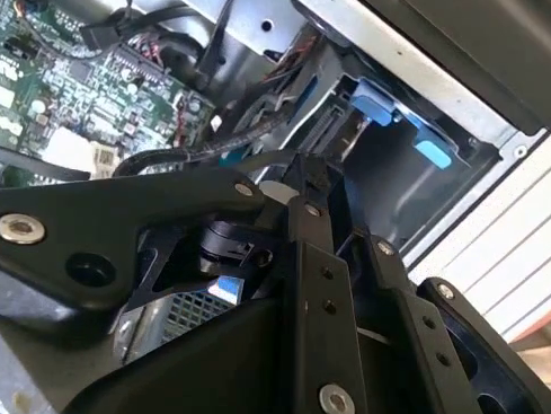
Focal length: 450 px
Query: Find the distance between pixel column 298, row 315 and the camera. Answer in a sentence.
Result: Pixel column 298, row 315 is at a depth of 77 millimeters.
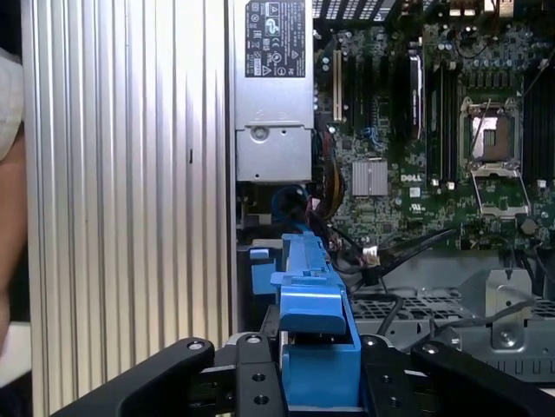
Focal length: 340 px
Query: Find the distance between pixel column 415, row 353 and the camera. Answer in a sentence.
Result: Pixel column 415, row 353 is at a depth of 110 millimeters.
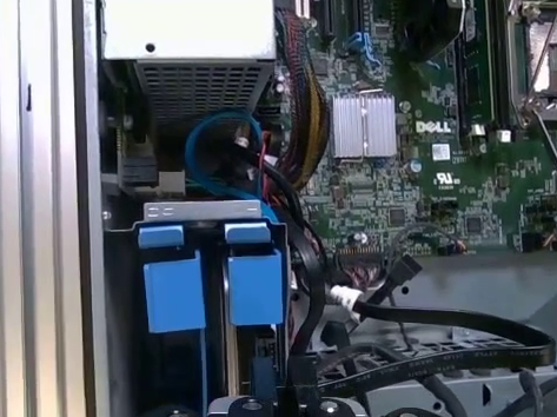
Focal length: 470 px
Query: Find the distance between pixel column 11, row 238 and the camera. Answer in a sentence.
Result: Pixel column 11, row 238 is at a depth of 303 millimeters.
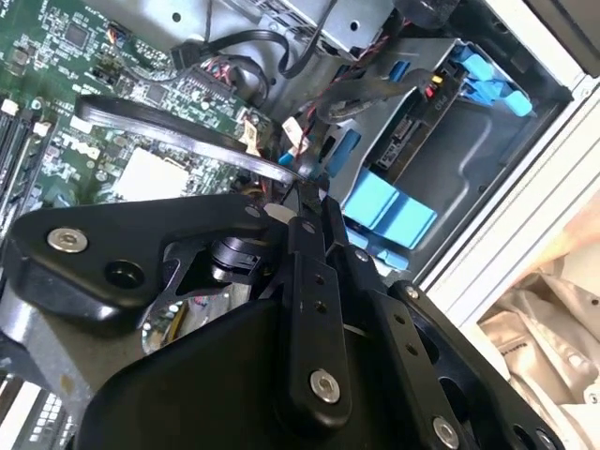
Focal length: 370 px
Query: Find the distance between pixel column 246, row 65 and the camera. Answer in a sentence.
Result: Pixel column 246, row 65 is at a depth of 269 millimeters.
